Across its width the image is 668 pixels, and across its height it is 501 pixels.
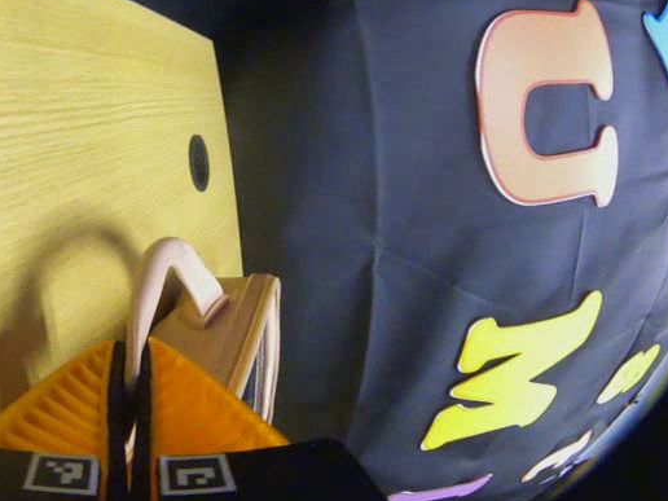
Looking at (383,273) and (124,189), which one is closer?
(124,189)

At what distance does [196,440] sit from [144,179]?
0.662 ft

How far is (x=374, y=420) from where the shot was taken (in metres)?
0.671

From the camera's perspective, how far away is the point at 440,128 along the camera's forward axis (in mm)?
471

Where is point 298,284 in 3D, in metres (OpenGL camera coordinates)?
(-0.046, -0.050, -0.549)

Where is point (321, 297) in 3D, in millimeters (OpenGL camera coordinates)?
(-14, -70, -559)

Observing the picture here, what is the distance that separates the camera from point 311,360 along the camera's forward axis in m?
0.608

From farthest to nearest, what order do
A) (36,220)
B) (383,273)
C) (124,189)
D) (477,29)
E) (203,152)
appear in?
(383,273)
(477,29)
(203,152)
(124,189)
(36,220)

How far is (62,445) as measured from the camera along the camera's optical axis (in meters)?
0.076

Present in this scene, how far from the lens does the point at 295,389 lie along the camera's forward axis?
2.088 feet

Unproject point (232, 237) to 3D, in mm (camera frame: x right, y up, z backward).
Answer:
(-119, 17, -470)

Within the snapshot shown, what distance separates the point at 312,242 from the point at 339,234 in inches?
1.42

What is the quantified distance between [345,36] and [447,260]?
338 mm

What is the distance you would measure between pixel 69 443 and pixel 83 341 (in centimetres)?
11.1

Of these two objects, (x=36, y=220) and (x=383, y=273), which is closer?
(x=36, y=220)

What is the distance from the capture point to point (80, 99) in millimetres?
158

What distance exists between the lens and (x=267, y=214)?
0.505 meters

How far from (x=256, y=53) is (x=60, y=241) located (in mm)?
371

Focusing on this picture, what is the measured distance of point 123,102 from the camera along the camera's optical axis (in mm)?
203

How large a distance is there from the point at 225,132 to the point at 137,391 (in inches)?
15.78

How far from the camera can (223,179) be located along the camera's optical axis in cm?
43.1

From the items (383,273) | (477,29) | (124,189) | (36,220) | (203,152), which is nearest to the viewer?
(36,220)

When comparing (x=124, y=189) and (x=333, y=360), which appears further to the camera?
(x=333, y=360)
